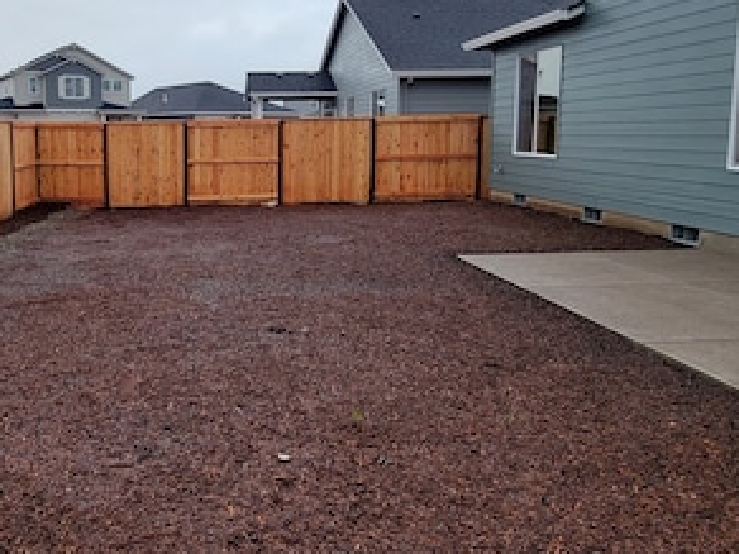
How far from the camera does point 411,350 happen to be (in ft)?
14.7

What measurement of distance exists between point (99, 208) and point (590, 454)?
10.8 metres

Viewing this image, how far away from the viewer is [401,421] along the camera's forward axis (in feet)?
11.1

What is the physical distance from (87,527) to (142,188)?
10.9 metres

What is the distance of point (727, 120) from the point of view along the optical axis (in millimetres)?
7783

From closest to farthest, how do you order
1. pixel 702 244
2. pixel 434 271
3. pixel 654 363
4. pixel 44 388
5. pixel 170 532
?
1. pixel 170 532
2. pixel 44 388
3. pixel 654 363
4. pixel 434 271
5. pixel 702 244

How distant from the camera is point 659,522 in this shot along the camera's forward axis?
2.70 metres

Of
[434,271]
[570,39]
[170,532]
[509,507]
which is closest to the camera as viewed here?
[170,532]

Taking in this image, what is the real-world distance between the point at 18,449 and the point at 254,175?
34.6ft

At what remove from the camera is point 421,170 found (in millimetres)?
13554

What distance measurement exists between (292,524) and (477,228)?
7.93 m

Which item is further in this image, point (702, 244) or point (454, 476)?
point (702, 244)

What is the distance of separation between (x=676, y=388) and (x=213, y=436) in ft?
8.22

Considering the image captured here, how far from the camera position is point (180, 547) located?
2.22 meters

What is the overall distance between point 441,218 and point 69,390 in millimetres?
8250

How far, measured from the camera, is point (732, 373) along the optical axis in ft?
14.1

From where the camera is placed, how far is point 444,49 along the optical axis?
17.5 metres

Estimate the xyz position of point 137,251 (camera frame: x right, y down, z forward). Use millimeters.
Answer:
(-2837, -313, 7608)

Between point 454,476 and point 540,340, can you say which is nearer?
point 454,476

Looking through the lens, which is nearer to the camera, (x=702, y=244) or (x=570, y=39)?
(x=702, y=244)

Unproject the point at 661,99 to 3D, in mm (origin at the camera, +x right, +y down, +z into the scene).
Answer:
(3306, -2170, 8689)

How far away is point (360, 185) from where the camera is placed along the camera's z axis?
13316mm

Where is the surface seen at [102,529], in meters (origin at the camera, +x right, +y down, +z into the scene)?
(-0.95, 0.89, 2.26)
